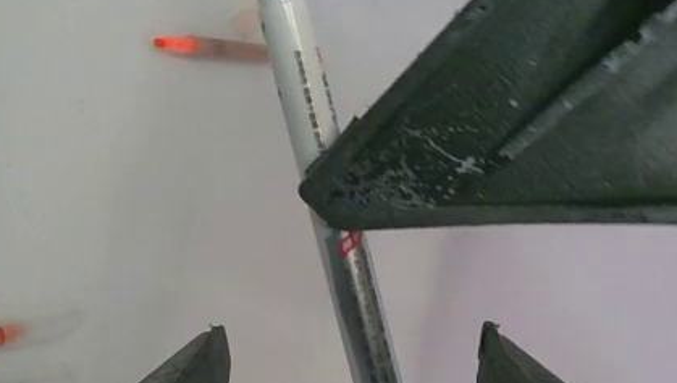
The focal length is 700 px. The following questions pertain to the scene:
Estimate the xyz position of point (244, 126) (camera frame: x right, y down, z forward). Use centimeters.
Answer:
(-6.0, -4.1, 45.9)

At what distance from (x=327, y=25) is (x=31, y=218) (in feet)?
0.901

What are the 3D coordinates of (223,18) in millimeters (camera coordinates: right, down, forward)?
(-68, -102, 431)

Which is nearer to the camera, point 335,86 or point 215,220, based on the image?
point 215,220

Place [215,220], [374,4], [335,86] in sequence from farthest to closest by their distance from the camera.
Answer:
[374,4] → [335,86] → [215,220]

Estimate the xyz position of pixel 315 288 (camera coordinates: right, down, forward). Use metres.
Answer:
(-0.018, 0.078, 0.553)

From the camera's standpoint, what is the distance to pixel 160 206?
0.402 meters

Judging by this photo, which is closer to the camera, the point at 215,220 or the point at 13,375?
the point at 13,375

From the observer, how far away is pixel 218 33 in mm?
429

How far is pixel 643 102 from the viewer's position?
0.125 metres

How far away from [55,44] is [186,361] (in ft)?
0.859

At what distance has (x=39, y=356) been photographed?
34.0 centimetres

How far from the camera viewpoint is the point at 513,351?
0.411 feet

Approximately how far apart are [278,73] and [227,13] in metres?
0.303

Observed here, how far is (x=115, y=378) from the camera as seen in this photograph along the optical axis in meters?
0.383

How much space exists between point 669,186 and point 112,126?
0.300 metres

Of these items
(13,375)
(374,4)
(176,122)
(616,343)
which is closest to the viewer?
(13,375)

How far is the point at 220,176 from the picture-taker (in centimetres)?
44.3

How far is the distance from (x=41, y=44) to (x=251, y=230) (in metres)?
0.188

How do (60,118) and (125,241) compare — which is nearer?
(60,118)

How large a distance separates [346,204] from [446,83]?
30 mm

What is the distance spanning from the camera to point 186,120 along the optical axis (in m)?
0.412

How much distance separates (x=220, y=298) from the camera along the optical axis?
1.490ft
